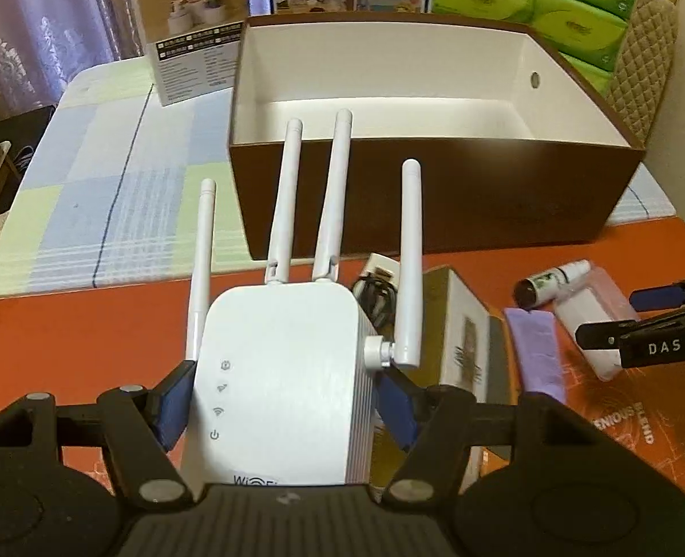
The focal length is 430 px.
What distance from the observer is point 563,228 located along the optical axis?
14.17 inches

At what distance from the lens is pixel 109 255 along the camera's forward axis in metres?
0.35

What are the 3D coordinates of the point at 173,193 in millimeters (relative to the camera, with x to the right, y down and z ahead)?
(-167, -84, 393)

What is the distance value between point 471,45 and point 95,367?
521 mm

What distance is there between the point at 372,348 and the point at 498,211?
0.24 metres

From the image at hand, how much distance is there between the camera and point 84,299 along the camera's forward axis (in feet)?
1.05

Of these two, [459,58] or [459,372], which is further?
[459,58]

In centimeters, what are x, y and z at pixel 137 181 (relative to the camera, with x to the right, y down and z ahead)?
(-21.2, -10.1, 40.1)

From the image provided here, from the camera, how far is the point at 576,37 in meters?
0.43

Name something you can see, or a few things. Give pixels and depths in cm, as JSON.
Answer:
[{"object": "box", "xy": [475, 199], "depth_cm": 31.5}, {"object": "router", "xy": [278, 387], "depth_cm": 11.9}]

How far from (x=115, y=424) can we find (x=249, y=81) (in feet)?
1.34

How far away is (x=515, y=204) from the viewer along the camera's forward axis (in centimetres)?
32.5

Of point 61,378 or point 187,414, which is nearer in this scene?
point 187,414

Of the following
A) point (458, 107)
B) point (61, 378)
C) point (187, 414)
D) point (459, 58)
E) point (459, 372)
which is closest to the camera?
point (187, 414)

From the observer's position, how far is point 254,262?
0.35 m

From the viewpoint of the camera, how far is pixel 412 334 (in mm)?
132

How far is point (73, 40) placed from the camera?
1126 mm

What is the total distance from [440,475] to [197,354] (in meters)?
0.10
